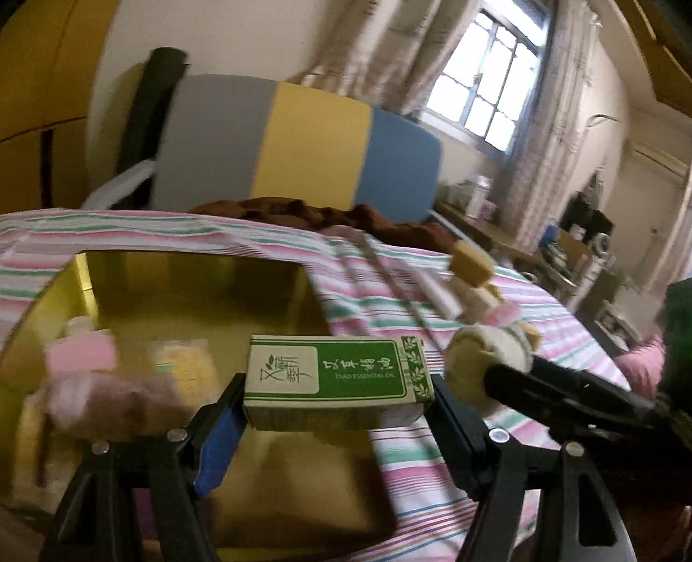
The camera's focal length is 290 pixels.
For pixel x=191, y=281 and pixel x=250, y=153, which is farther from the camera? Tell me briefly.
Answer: Of the pair pixel x=191, y=281 and pixel x=250, y=153, the one farther out is pixel x=250, y=153.
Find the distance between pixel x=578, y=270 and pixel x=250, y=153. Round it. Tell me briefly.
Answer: The distance separating pixel x=578, y=270 and pixel x=250, y=153 is roughly 242cm.
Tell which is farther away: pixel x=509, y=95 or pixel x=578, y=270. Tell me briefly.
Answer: When pixel x=509, y=95 and pixel x=578, y=270 are compared by camera distance, the farther is pixel x=578, y=270.
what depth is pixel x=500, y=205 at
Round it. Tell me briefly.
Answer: The camera sees pixel x=500, y=205 at a depth of 161cm.
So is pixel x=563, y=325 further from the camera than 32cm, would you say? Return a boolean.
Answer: true
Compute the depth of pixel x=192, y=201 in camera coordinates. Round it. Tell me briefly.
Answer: In camera coordinates, pixel x=192, y=201 has a depth of 88cm.
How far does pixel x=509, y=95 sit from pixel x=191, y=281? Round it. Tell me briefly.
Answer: In the real scene, pixel x=191, y=281 and pixel x=509, y=95 are separated by 208cm, point to point.
